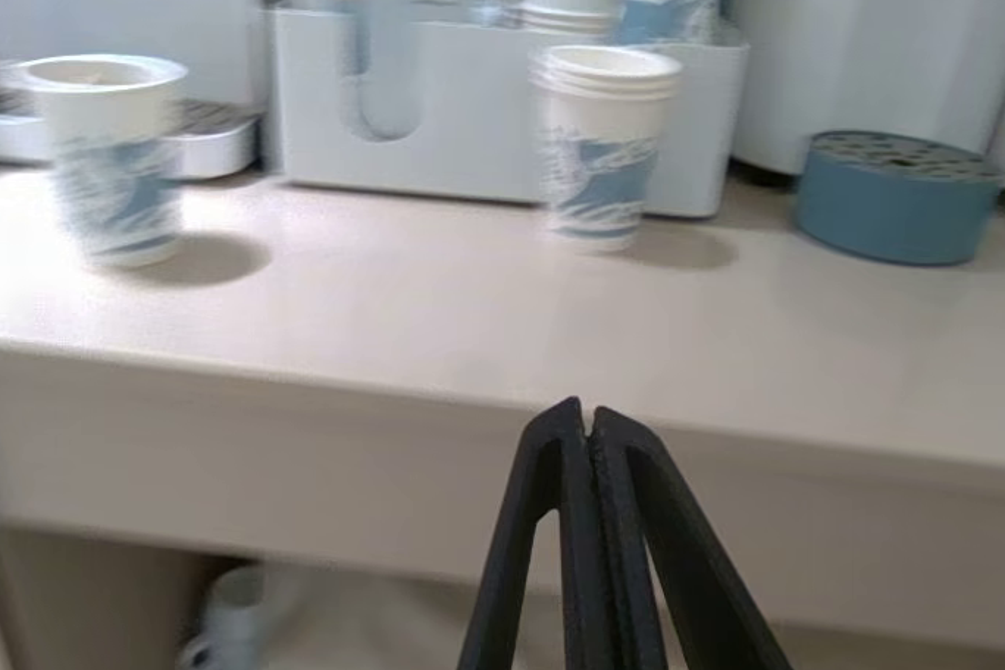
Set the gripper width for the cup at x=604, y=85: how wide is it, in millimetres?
65

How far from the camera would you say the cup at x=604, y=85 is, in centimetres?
49.0

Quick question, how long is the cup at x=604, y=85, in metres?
0.108

